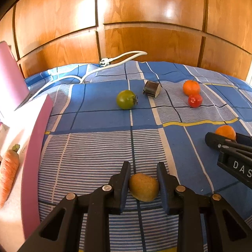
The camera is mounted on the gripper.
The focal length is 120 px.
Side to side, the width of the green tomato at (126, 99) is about 0.033 metres.
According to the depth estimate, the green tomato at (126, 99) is 0.183 metres from the camera.
